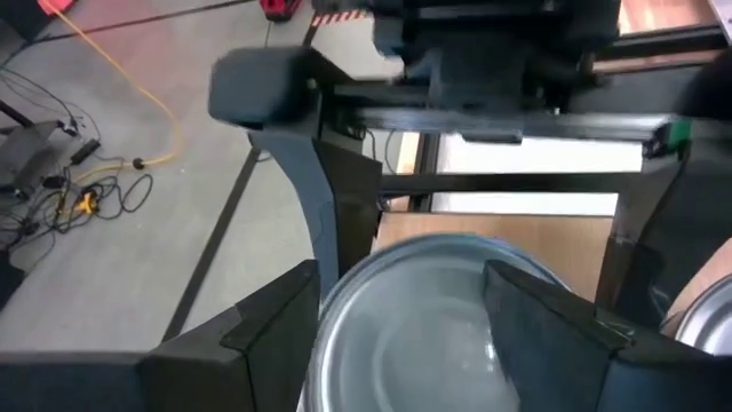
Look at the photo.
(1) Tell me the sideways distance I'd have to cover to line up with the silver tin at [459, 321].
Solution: Taken left-right from the claw, the silver tin at [459, 321] is located 1.7 cm to the right.
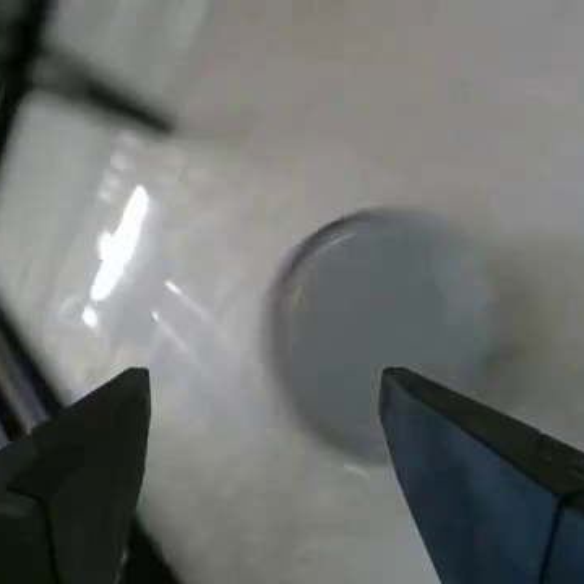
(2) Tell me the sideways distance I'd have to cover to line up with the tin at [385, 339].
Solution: Taken left-right from the claw, the tin at [385, 339] is located 5.8 cm to the right.
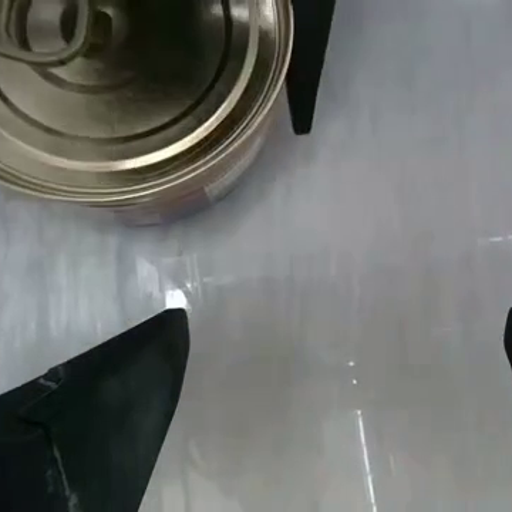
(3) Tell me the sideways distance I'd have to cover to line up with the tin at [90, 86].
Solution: Taken left-right from the claw, the tin at [90, 86] is located 6.0 cm to the left.
